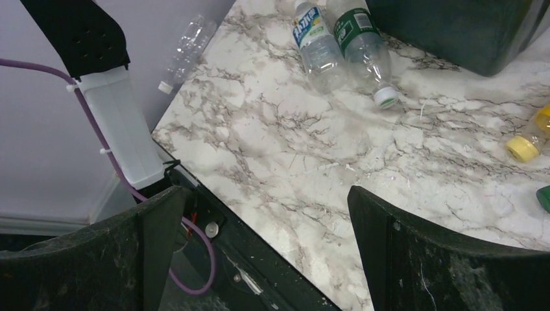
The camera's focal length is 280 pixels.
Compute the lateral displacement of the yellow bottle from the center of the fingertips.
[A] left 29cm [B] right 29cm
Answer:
B
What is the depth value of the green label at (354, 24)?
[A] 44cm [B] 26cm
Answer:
A
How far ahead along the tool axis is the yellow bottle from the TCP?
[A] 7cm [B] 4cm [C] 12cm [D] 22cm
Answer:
C
